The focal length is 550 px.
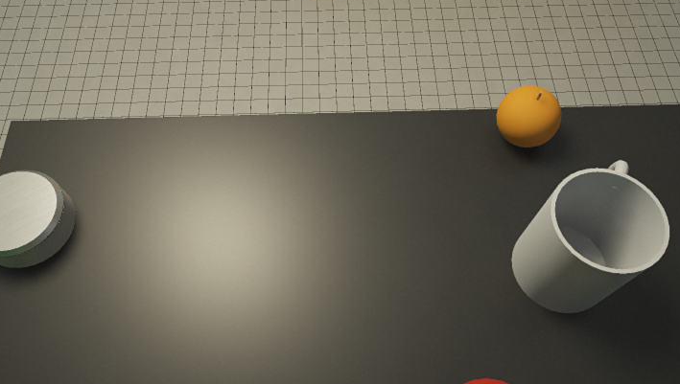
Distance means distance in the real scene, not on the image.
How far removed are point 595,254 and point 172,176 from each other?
0.401m

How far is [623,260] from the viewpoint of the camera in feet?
1.511

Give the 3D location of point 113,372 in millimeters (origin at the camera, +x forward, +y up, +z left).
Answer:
(452, -148, 186)

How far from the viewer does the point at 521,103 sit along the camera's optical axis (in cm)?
51.7

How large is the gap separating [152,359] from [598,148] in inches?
18.24

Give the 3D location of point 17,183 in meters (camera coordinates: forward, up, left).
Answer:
(0.494, 0.008, 0.288)

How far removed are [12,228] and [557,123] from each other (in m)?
0.496

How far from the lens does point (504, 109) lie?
1.732 ft

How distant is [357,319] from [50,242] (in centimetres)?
27.5

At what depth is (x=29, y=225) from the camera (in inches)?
18.70

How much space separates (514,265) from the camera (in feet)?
1.610

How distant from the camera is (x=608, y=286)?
41.4 centimetres

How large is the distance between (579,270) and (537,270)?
0.048 meters

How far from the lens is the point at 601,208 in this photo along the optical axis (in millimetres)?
466

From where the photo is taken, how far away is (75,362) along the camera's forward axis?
45.5cm

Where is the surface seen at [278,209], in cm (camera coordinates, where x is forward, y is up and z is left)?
(52.3, -1.6, 5.8)

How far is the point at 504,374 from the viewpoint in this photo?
1.486 ft
